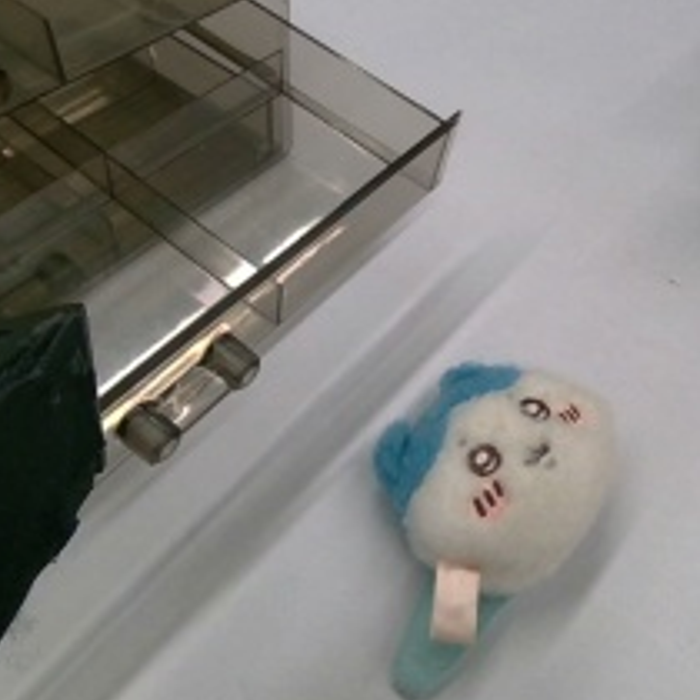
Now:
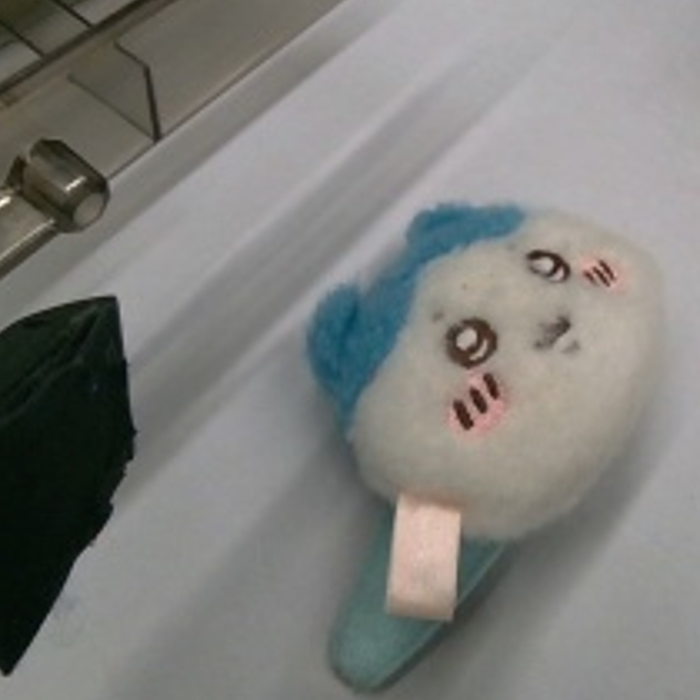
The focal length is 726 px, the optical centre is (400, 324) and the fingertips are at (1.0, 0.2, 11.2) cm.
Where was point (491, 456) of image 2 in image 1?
[498, 535]
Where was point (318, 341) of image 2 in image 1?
[382, 458]
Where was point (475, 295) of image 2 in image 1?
[486, 428]
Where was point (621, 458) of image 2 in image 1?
[588, 541]
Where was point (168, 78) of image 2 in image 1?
[293, 290]
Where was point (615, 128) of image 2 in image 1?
[588, 300]
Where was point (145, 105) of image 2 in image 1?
[274, 305]
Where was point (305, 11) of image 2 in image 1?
[371, 236]
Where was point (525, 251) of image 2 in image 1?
[519, 399]
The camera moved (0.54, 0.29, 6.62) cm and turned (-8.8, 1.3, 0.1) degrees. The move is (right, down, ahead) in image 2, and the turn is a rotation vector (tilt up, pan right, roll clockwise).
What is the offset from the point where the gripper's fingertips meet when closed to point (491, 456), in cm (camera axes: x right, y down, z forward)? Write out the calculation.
In image 1: (498, 535)
Lens distortion: small
Corrected for the turn = (498, 535) rotated by (8.8, -1.3, -0.1) degrees = (479, 418)
Disparity in y = 418 − 456 = -38 px
Pixels from centre = 418 − 324 = 94 px
Depth = (focal length × move down − pixels from centre × move ahead) / disparity = (726 × 0.29 − 94 × 6.62) / (-38) = (210.54 − 622.28) / (-38) = -411.74 / (-38) = 10.8 cm
Right of the camera = (x − centre x) × depth / focal length = (491 − 400) × 10.8 / 726 = 1.4 cm
Down from the camera = (y − centre y) × depth / focal length = (456 − 324) × 10.8 / 726 = 2.0 cm
From the fingertips = (right, down, depth) − fingertips = (1.4, 2.0, 10.8) − (1.0, 0.2, 11.2) = (0.4, 1.8, -0.4) cm
Between the fingers? maybe
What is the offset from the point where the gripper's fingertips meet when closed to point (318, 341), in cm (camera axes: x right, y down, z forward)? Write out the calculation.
In image 1: (382, 458)
Lens distortion: small
Corrected for the turn = (382, 458) rotated by (8.8, -1.3, -0.1) degrees = (366, 345)
Disparity in x = 366 − 318 = 48 px
Pixels from centre = 366 − 400 = -34 px
Depth = (focal length × move right − pixels from centre × move ahead) / disparity = (726 × 0.54 − (-34) × 6.62) / 48 = (392.04 − (-225.08)) / 48 = 617.12 / 48 = 12.9 cm
Right of the camera = (x − centre x) × depth / focal length = (318 − 400) × 12.9 / 726 = -1.5 cm
Down from the camera = (y − centre y) × depth / focal length = (341 − 324) × 12.9 / 726 = 0.3 cm
From the fingertips = (right, down, depth) − fingertips = (-1.5, 0.3, 12.9) − (1.0, 0.2, 11.2) = (-2.5, 0.1, 1.7) cm
Between the fingers? no
